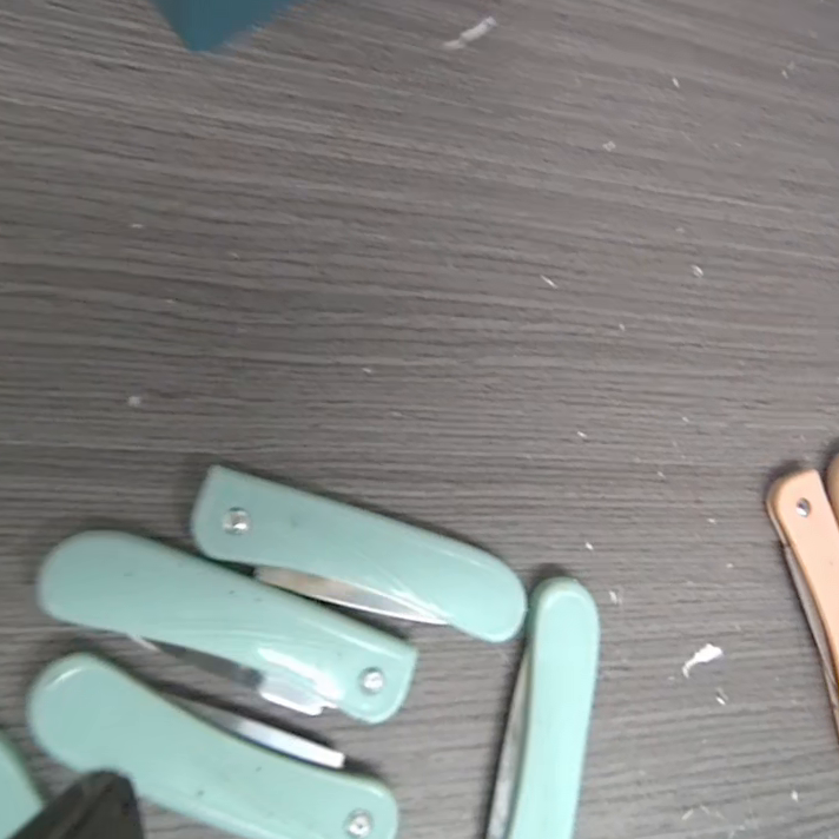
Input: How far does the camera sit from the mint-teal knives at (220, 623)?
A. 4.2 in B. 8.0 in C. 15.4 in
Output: B
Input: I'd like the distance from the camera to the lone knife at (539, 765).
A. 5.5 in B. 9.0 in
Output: B
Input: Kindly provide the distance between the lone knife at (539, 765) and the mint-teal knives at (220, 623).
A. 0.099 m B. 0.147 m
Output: A
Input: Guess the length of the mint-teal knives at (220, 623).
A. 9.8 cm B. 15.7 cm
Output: A
